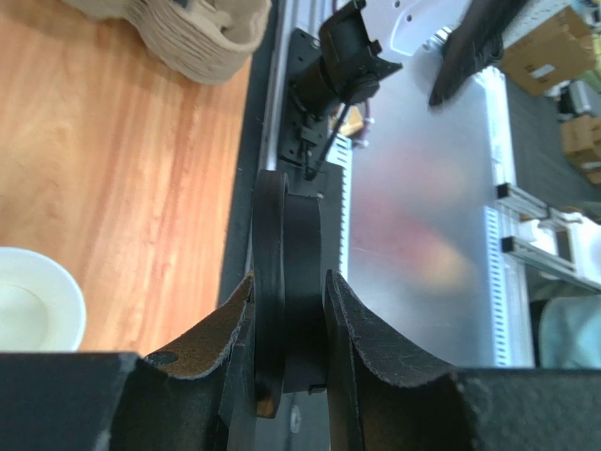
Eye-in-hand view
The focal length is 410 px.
The distance from the camera to the spot at (172, 228) comes out to 40 centimeters.
In camera coordinates, the lid located at (286, 217) has a depth of 13 centimeters.
Measured from the camera, the closer of the spot at (211, 114) and the spot at (514, 71) is the spot at (211, 114).
